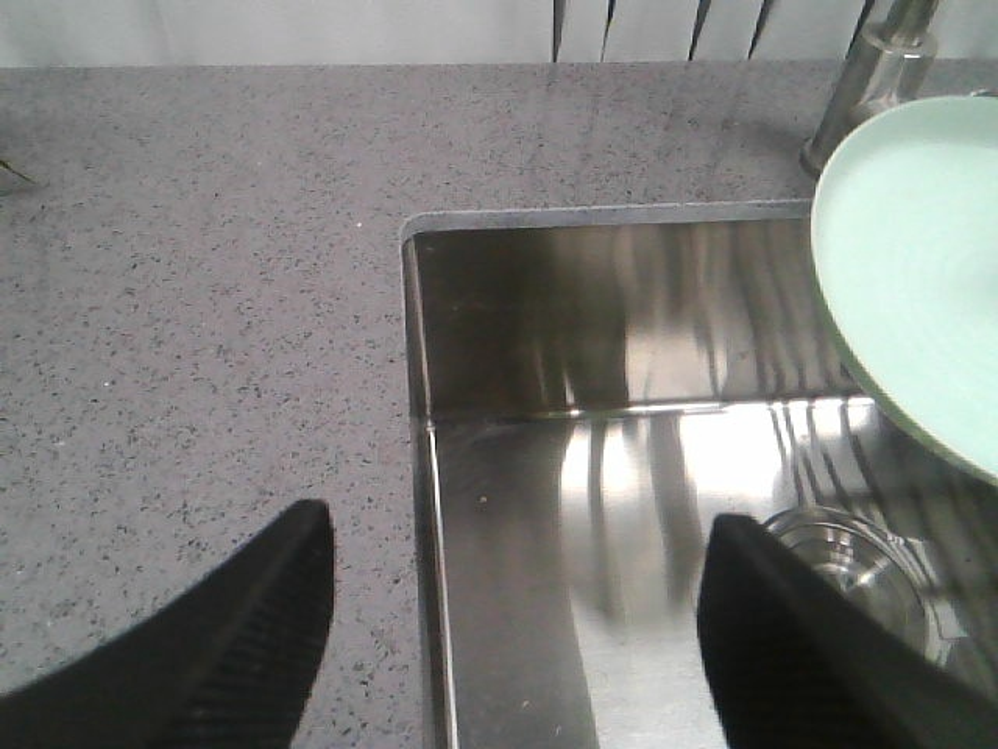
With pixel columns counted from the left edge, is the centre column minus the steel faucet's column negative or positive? Negative
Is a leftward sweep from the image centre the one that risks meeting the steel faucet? No
